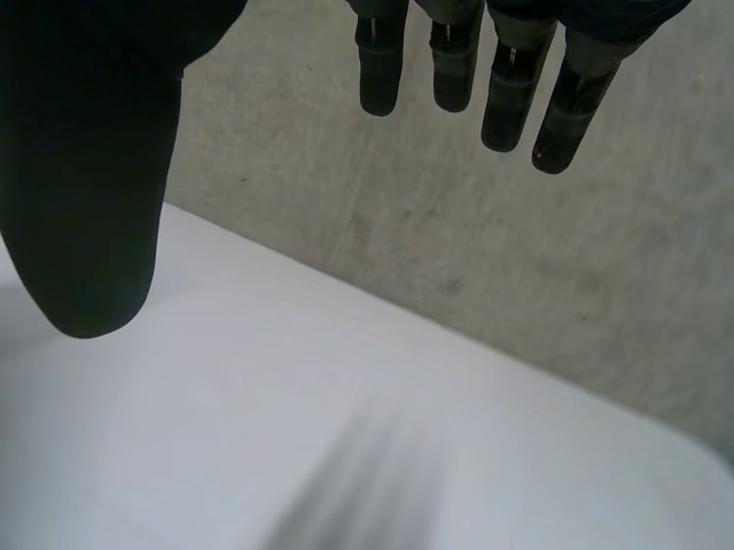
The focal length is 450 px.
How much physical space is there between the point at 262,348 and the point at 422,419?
22.2 centimetres

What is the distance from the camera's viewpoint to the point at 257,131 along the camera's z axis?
0.795 metres

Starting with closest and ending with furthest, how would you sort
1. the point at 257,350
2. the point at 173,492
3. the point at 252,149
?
1. the point at 173,492
2. the point at 257,350
3. the point at 252,149

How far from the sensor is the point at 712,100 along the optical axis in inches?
22.66

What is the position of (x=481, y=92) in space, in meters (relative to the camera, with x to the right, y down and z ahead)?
(0.174, -0.263, 0.662)

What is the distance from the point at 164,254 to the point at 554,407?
63.4 cm

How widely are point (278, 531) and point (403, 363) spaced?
294 mm

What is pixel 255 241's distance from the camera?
0.840 meters

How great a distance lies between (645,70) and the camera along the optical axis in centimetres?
59.2

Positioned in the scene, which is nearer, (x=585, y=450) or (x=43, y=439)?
(x=43, y=439)

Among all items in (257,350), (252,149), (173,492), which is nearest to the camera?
(173,492)

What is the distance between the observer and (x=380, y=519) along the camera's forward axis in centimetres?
42.7

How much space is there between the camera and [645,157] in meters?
0.613

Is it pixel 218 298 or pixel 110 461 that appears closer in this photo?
pixel 110 461

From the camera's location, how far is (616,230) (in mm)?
643

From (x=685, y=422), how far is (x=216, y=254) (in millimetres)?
774

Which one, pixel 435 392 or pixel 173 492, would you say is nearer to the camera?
pixel 173 492

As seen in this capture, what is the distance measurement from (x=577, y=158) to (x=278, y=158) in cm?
48.1

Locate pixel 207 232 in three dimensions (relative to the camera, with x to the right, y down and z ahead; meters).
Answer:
(-0.283, -0.071, 0.820)

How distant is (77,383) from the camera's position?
462 mm

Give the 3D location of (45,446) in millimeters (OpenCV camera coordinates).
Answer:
(-283, 156, 399)

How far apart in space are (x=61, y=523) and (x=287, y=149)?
605mm

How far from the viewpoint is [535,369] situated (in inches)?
28.18
